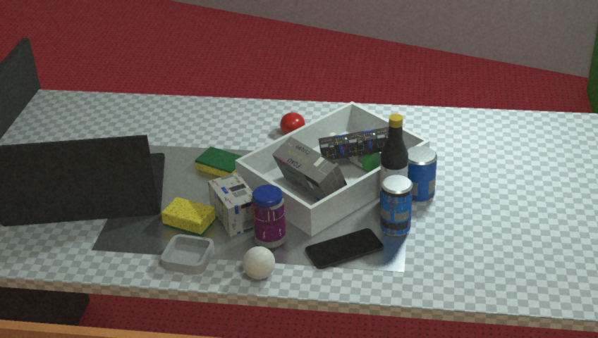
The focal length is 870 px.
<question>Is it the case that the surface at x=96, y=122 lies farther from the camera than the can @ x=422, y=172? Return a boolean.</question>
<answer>True</answer>
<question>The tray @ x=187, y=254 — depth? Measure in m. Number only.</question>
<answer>1.86</answer>
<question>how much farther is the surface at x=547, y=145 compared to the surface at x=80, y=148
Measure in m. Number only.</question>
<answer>0.33</answer>
